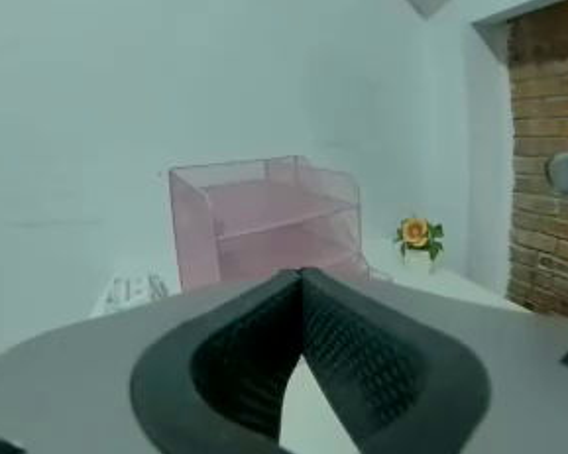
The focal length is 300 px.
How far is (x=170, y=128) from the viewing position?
0.666 metres

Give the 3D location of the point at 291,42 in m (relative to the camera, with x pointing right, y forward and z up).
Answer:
(0.017, 0.672, 0.480)

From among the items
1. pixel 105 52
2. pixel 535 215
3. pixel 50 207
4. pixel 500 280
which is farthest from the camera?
pixel 500 280

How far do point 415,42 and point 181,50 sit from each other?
719 millimetres

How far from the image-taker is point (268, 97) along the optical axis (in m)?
0.702

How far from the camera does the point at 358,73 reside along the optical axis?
74.5cm

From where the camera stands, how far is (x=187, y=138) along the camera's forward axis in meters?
0.684

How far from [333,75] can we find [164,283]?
68.7 centimetres

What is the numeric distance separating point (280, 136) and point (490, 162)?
64.1 centimetres

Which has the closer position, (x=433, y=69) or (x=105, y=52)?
(x=105, y=52)

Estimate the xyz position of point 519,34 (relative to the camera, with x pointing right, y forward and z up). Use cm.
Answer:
(72.7, 61.0, 53.2)

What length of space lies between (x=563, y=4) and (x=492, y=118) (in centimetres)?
39.7

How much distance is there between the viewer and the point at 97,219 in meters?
0.687

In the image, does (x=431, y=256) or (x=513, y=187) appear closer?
(x=431, y=256)

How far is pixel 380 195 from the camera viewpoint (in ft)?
2.854

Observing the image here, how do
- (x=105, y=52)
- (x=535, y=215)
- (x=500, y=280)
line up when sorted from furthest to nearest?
1. (x=500, y=280)
2. (x=535, y=215)
3. (x=105, y=52)

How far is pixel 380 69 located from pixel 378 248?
1.744 feet

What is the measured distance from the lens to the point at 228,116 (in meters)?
0.693

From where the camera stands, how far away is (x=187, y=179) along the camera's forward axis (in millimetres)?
615

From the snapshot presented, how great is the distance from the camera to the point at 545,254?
74.7 centimetres

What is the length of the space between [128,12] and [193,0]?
166 millimetres

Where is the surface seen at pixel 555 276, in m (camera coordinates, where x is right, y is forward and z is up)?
(0.795, 0.726, -0.205)

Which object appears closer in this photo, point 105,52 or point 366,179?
point 105,52
